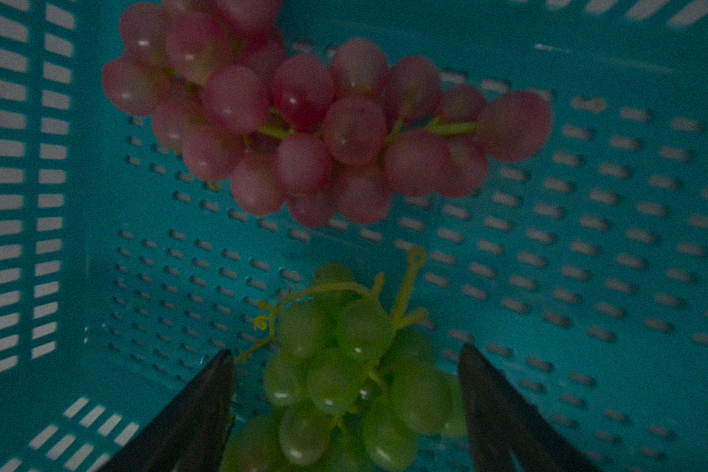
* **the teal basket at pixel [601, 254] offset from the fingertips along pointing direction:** 0.023 metres
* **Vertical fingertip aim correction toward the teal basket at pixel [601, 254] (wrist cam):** up
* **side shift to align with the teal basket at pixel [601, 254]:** right: 0.093 metres
